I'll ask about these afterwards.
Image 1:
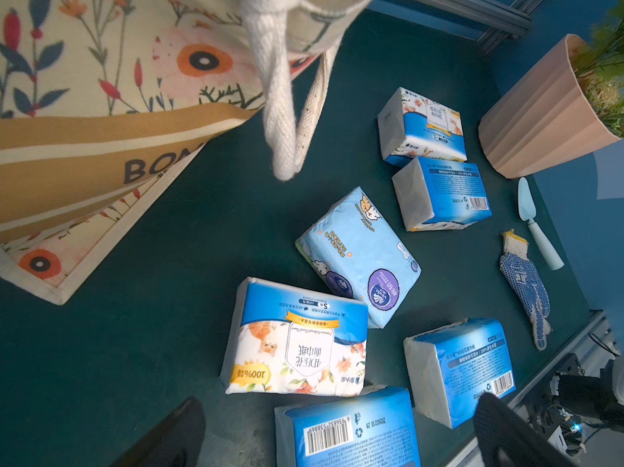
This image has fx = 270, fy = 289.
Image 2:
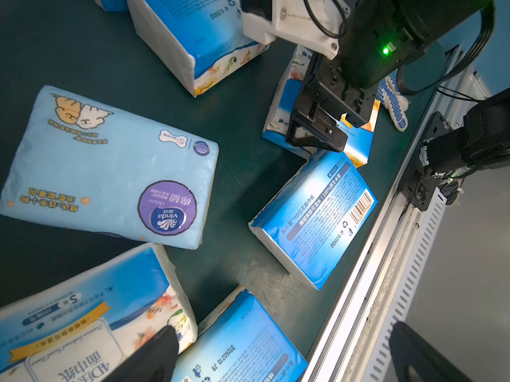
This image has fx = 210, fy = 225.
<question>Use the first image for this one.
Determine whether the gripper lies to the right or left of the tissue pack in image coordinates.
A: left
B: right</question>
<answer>A</answer>
